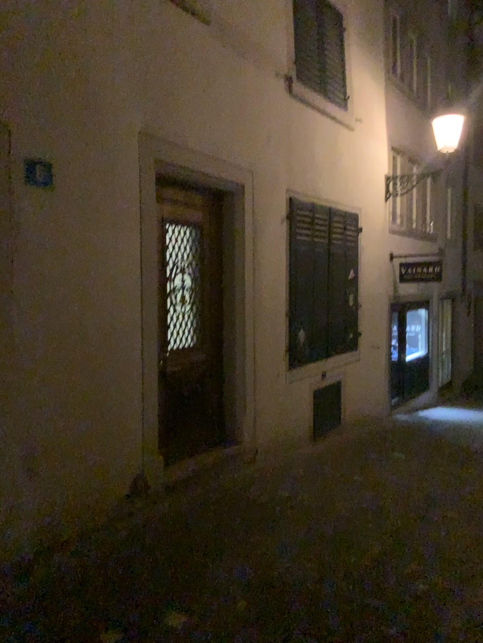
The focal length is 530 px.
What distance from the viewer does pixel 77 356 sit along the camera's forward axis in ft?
11.7

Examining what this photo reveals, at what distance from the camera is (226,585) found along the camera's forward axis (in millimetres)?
3150

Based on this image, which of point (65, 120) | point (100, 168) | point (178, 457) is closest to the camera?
point (65, 120)

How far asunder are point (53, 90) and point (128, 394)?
2.18 m

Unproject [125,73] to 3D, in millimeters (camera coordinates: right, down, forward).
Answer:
(-832, -1755, 3879)

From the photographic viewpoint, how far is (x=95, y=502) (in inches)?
149

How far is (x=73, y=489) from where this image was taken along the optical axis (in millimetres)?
3592

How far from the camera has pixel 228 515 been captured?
13.6 feet

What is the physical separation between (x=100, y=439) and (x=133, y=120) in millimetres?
2361

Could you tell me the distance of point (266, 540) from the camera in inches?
142

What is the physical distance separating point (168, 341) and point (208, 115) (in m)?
2.05

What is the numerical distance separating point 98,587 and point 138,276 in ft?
7.07

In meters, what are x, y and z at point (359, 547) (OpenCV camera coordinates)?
(0.84, 1.65, 3.77)

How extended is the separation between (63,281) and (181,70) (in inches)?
86.4

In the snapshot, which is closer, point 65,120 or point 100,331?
point 65,120

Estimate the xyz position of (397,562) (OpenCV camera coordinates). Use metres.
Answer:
(1.05, 1.66, 3.58)

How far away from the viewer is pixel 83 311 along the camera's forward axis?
360 cm

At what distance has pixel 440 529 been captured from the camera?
155 inches

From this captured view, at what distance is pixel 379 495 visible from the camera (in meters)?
4.46

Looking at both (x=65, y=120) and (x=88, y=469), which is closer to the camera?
(x=65, y=120)

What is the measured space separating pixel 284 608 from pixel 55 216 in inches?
106

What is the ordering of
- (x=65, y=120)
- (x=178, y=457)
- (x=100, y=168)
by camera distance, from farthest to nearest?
(x=178, y=457)
(x=100, y=168)
(x=65, y=120)
